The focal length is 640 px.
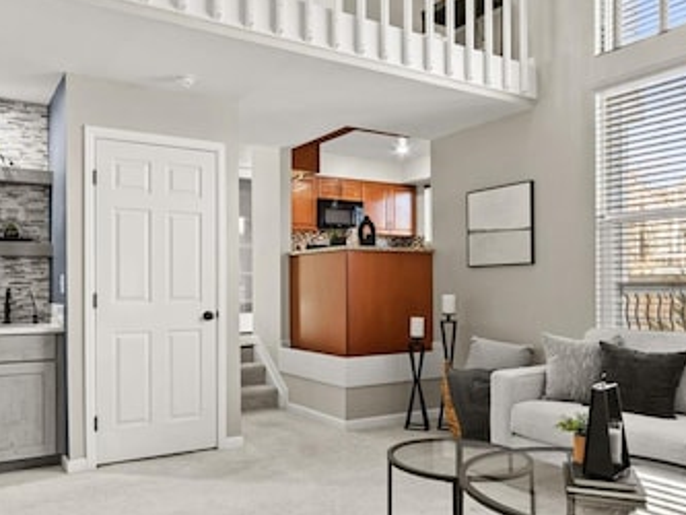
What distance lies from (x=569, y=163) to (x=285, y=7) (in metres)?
2.26

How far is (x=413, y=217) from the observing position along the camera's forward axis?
8795 mm

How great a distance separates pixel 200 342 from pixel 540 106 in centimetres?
300

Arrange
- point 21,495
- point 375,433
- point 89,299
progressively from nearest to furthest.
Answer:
point 21,495 → point 89,299 → point 375,433

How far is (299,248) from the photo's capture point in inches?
244

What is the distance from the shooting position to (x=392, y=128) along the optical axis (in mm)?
5535

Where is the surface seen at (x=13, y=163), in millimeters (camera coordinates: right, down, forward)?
(-2371, -668, 4424)

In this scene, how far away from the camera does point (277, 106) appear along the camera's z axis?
15.7ft

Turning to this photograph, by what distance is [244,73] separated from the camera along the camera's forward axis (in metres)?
4.04

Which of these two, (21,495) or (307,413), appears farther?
(307,413)

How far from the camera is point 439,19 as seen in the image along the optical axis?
5604mm

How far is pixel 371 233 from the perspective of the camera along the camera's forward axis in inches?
224

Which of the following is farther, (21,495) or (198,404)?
(198,404)

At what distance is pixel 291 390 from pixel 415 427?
1280 millimetres

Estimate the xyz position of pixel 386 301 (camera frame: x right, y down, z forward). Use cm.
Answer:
(35, 39, 554)

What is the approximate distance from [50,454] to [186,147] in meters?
2.24

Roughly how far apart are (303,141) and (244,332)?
2.28 meters

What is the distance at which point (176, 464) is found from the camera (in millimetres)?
3990

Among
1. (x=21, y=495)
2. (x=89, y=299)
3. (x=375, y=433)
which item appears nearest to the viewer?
(x=21, y=495)

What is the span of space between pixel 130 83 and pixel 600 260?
3348mm

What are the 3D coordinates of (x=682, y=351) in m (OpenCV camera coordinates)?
(1.85, 0.53, 3.65)

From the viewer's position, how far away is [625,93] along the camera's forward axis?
14.4ft

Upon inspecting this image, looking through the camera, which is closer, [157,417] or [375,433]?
[157,417]
